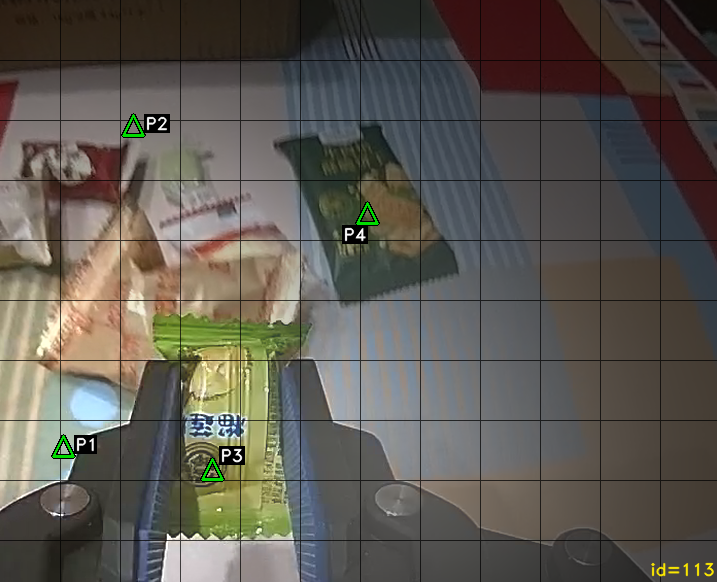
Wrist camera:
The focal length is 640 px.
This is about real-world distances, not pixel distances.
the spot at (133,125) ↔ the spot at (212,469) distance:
0.23 meters.
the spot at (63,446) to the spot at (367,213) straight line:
0.15 meters.
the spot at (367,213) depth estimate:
0.26 meters.
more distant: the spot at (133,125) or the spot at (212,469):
The spot at (133,125).
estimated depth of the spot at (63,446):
0.20 meters.
